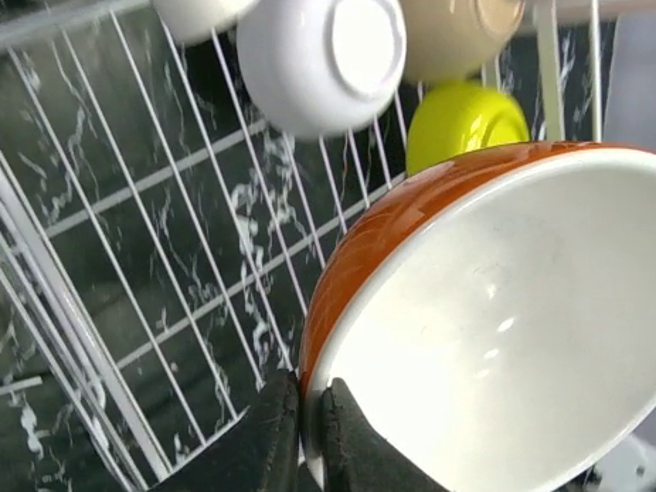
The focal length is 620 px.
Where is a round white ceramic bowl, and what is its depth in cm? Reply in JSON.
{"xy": [323, 27], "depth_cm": 32.3}
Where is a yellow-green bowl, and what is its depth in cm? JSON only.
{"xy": [469, 119], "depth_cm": 43.5}
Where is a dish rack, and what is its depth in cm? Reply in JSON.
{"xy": [211, 166], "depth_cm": 40.7}
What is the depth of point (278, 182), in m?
0.45
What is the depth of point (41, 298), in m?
0.35
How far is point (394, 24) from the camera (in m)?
0.35
